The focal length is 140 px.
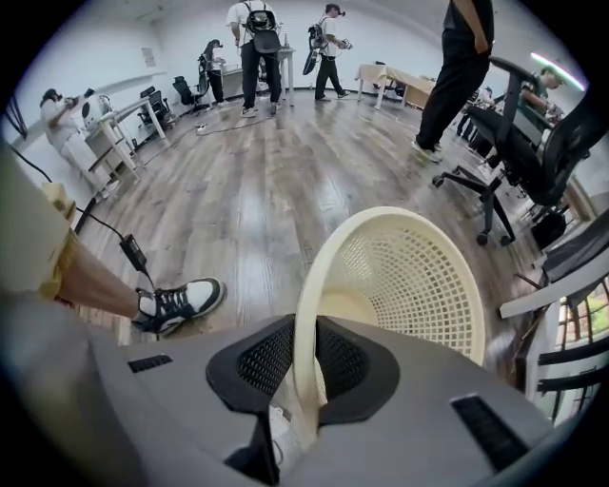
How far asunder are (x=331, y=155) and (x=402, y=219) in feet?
2.453

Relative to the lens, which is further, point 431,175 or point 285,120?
point 285,120

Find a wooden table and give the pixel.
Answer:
(382,73)

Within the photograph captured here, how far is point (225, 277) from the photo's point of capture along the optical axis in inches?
15.55

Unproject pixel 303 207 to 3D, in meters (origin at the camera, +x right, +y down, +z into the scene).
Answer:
(-0.013, -0.133, 0.525)

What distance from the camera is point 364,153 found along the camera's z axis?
0.756 metres

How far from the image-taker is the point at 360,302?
0.606 feet

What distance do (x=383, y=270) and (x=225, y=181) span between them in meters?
0.765

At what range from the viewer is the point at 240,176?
63.9 centimetres

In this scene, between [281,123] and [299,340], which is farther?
[281,123]

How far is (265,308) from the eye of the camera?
13.93 inches

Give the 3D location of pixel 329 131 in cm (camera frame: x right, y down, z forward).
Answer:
(17.9, -86.4, 93.6)

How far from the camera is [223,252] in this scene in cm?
43.6

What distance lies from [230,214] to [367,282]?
53.2 centimetres

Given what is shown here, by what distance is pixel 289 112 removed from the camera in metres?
1.268

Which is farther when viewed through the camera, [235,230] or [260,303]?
[235,230]

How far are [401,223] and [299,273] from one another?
304mm

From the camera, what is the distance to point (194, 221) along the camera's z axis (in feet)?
1.661
